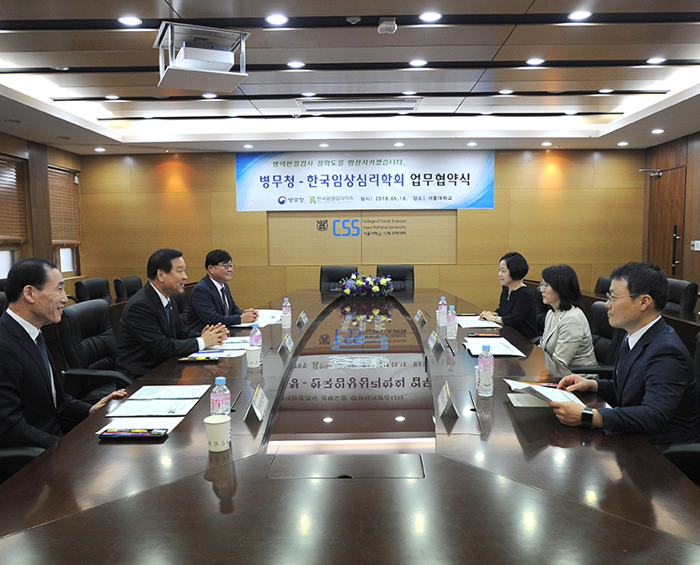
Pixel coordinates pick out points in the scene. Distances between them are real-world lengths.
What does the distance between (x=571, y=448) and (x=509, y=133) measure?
5985 mm

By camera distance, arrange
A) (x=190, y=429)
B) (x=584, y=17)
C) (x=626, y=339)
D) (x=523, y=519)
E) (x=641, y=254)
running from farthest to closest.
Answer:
(x=641, y=254), (x=584, y=17), (x=626, y=339), (x=190, y=429), (x=523, y=519)

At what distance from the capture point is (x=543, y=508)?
1.21 metres

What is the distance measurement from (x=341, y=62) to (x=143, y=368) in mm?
2903

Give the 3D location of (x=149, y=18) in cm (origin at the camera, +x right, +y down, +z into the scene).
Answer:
(-131, -173, 330)

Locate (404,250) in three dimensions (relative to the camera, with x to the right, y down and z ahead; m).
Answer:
(0.85, -0.51, 7.92)

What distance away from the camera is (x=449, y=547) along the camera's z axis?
1072 millimetres

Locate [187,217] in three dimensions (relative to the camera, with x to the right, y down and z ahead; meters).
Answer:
(-2.55, -1.02, 7.92)

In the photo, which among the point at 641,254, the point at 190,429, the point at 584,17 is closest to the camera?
the point at 190,429

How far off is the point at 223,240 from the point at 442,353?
5749 mm

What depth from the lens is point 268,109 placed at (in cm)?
602

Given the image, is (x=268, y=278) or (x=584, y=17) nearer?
(x=584, y=17)

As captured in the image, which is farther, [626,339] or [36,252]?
[36,252]

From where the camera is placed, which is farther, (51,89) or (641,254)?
(641,254)

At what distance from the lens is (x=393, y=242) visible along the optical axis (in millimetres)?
7910

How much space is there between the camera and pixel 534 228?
7.80 m

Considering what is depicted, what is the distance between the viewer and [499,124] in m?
6.91

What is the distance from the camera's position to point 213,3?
10.1ft

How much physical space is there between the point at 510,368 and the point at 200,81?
2.78 metres

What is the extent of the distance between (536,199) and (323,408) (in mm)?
6563

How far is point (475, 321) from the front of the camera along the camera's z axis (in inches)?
152

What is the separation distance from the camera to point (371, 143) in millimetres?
7211

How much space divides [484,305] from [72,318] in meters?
6.27
